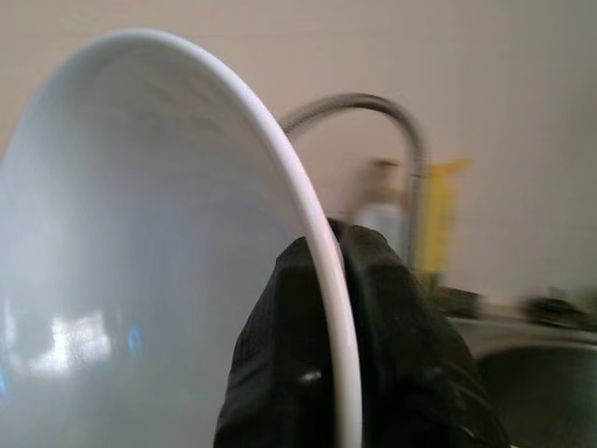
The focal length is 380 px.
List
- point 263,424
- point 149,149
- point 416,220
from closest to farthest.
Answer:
point 263,424
point 149,149
point 416,220

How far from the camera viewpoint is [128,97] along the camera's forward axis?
10.9 centimetres

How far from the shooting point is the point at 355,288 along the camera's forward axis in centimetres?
6.5

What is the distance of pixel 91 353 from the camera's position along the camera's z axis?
0.14 metres

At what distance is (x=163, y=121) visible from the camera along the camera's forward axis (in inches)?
4.42

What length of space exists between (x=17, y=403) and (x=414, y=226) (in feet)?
1.22

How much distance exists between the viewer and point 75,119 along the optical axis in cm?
12.3

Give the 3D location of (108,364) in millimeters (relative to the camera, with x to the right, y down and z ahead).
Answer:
(-70, 53, 140)

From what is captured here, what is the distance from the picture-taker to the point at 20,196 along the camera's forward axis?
0.455 feet

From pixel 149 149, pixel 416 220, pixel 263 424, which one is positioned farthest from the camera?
pixel 416 220

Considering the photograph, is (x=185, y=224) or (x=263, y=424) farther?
(x=185, y=224)

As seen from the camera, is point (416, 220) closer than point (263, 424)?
No

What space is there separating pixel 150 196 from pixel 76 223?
1.30 inches

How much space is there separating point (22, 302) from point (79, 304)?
21mm

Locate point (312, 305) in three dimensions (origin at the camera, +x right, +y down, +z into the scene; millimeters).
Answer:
(2, 14, 62)

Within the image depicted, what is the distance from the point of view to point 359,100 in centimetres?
39.6

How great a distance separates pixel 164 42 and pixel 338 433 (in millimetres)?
80

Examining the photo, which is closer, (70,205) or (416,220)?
(70,205)

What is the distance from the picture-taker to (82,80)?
0.356 ft

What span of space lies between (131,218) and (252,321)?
0.292 feet

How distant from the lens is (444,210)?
484 millimetres

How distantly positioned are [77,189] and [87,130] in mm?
24

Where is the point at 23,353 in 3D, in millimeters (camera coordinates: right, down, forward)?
(-102, 49, 140)
